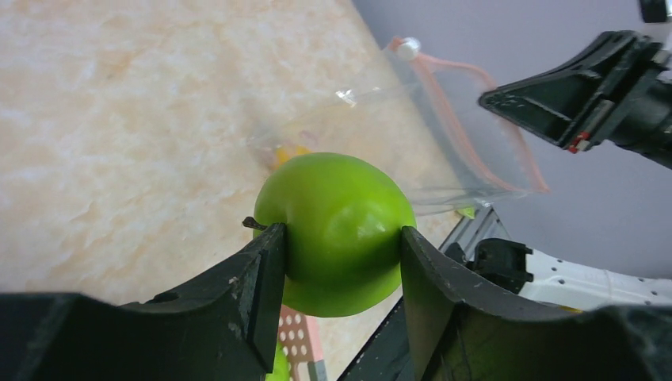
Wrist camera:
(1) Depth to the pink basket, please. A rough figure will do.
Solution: about 13 inches
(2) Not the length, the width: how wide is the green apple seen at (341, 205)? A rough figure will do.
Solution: about 2 inches
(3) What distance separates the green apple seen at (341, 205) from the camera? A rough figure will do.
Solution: about 5 inches
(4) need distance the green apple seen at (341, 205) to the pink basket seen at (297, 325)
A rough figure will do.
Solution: about 10 inches
